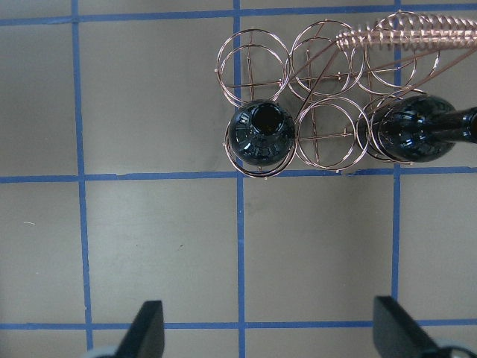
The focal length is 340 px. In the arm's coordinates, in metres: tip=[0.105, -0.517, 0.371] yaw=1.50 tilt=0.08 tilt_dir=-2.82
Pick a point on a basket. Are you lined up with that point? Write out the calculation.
Basket: at (328, 67)
Going straight down, the gripper lands at: (256, 212)
Gap right in the picture ≈ 0.108 m
Gap up in the picture ≈ 0.215 m
Picture right, in the arm's axes = (cos(yaw), sin(yaw)) = (cos(1.50), sin(1.50)) = (0.071, 0.997)
Picture up, in the arm's axes = (-sin(yaw), cos(yaw)) = (-0.997, 0.071)
Move = gap right * picture right + gap up * picture up = 0.108 * (0.071, 0.997) + 0.215 * (-0.997, 0.071) = (-0.207, 0.123) m
Goal = tip + move = (0.105, -0.517) + (-0.207, 0.123) = (-0.102, -0.394) m
Length of the move = sqrt((-0.207)^2 + 0.123^2) = 0.241 m
Lined up (within 0.02 m)? 0.241 >= 0.02, so no
